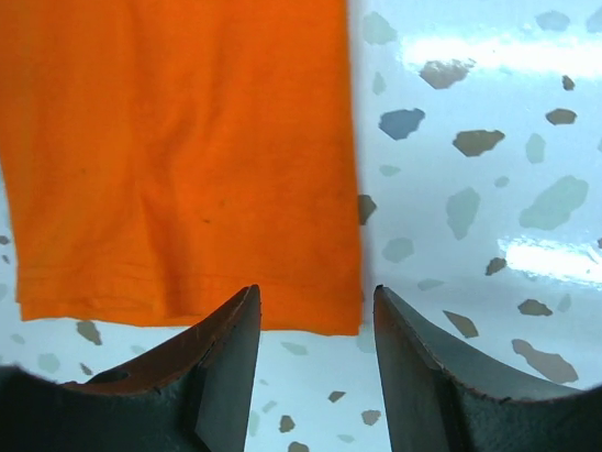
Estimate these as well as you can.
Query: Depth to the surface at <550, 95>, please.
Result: 16.3 centimeters
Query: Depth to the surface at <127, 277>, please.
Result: 23.7 centimeters
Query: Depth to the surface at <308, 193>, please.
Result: 19.7 centimeters
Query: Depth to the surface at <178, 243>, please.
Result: 22.4 centimeters
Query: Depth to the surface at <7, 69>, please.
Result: 23.7 centimeters
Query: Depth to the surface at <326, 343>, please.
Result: 21.6 centimeters
